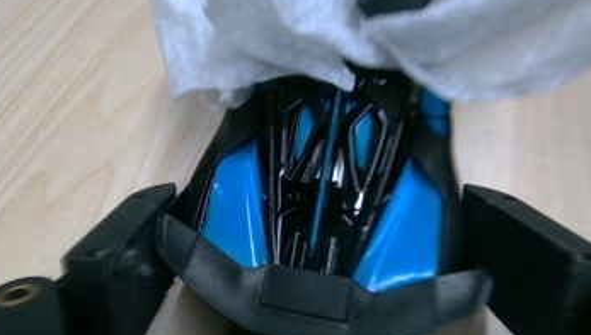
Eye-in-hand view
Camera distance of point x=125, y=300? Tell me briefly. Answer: From the lens, point x=125, y=300 is about 6.6 cm away.
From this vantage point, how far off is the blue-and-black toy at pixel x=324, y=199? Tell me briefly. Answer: The depth of the blue-and-black toy at pixel x=324, y=199 is 8.1 cm.
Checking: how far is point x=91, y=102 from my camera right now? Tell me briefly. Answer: The camera sees point x=91, y=102 at a depth of 14.1 cm.
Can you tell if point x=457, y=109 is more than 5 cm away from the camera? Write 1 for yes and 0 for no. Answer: 1
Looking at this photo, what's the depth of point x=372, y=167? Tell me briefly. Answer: The camera is separated from point x=372, y=167 by 8.4 cm.
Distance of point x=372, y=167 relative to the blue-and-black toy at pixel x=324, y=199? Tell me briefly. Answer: The Euclidean distance from the blue-and-black toy at pixel x=324, y=199 to point x=372, y=167 measures 1.3 cm.
